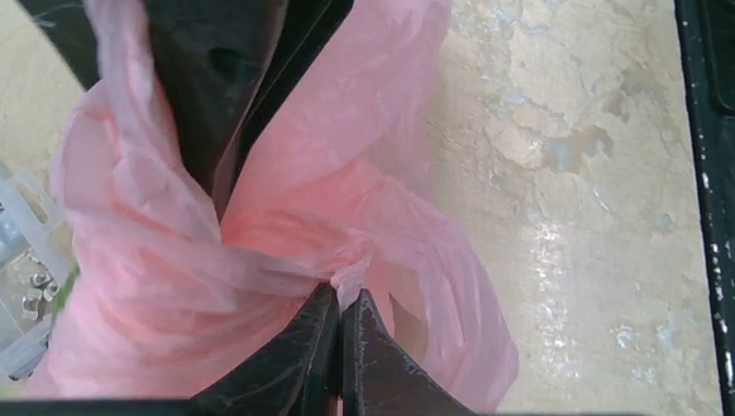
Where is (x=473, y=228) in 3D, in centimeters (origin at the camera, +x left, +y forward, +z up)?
(-6.5, 33.2, -1.2)

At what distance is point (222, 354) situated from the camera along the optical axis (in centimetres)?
12.7

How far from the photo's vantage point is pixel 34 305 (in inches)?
12.38

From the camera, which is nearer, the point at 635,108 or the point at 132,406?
the point at 132,406

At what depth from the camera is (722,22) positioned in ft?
1.18

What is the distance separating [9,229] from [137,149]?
11.14 inches

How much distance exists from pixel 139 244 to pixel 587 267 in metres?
0.28

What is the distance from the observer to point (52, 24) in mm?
87

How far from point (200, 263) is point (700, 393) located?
30.8 centimetres

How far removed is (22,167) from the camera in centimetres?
34.4

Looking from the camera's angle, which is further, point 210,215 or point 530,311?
point 530,311

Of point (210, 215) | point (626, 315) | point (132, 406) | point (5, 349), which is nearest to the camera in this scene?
point (132, 406)

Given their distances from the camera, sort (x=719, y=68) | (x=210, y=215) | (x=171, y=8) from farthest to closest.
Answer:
(x=719, y=68)
(x=210, y=215)
(x=171, y=8)

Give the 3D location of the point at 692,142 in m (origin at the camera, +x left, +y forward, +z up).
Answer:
(-0.211, 0.348, 0.043)

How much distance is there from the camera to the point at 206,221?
0.11 m

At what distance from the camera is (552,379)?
1.002ft

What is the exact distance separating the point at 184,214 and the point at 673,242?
0.31 meters

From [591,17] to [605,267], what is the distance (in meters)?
0.18

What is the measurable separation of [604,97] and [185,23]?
0.34 metres

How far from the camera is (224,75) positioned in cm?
8.9

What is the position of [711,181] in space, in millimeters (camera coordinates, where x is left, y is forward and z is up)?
(-216, 335, 17)

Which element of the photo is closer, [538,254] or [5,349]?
[5,349]

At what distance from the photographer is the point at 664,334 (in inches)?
12.29
